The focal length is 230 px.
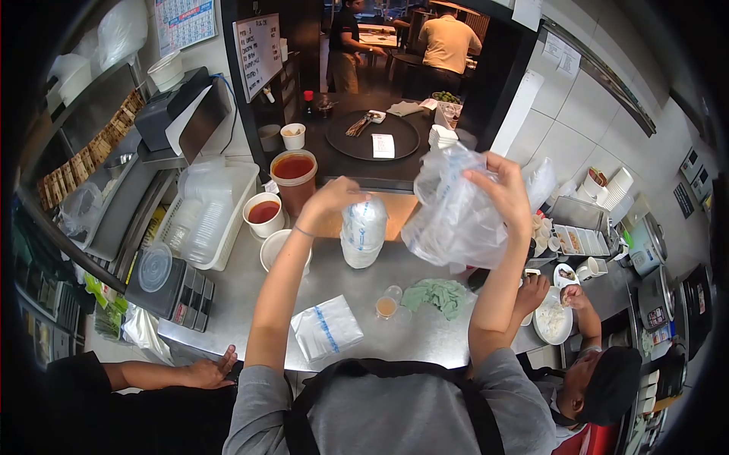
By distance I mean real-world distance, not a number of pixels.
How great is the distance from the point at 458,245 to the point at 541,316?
0.599 metres

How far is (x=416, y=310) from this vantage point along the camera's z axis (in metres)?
0.607

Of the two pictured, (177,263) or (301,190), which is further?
(301,190)

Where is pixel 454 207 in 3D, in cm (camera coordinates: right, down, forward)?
(11.3, -3.3, 30.4)

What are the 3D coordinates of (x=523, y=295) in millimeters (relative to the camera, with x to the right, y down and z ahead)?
(391, 165, 496)

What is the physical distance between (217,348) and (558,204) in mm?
1346

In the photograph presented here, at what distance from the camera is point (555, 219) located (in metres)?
0.814

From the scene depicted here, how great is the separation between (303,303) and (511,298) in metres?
0.525

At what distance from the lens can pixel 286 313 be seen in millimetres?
328

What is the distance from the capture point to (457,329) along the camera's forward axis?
583mm

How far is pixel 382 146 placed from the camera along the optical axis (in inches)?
33.57

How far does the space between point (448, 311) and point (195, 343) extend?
0.751 m

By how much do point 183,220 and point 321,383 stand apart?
0.656 meters

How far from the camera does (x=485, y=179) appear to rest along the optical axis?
28.6 cm

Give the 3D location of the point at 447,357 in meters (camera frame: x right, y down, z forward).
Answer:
(0.206, 0.342, 0.548)

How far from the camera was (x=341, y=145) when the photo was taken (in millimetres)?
901

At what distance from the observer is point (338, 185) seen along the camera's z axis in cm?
39.3

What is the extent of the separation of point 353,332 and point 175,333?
1.883ft

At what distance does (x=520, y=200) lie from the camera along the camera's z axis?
0.258m
